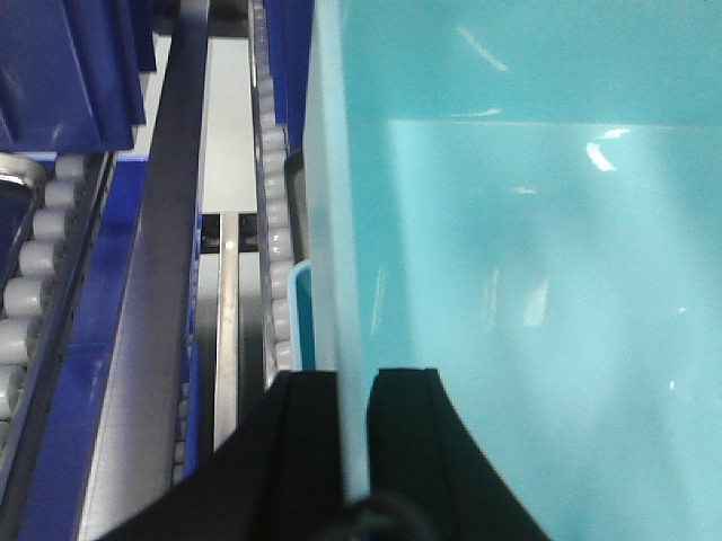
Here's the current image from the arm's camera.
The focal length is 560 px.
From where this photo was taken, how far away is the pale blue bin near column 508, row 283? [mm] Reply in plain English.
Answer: Looking through the camera, the pale blue bin near column 508, row 283 is about 213 mm away.
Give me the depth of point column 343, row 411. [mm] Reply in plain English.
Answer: Point column 343, row 411 has a depth from the camera of 89 mm.
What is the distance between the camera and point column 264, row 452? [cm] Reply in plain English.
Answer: In this image, the depth of point column 264, row 452 is roughly 8.2 cm.
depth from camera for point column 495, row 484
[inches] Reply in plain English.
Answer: The distance between the lens and point column 495, row 484 is 3.0 in.
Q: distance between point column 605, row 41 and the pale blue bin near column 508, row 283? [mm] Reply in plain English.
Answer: The distance of point column 605, row 41 from the pale blue bin near column 508, row 283 is about 105 mm.
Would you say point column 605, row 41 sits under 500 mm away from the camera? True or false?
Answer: True
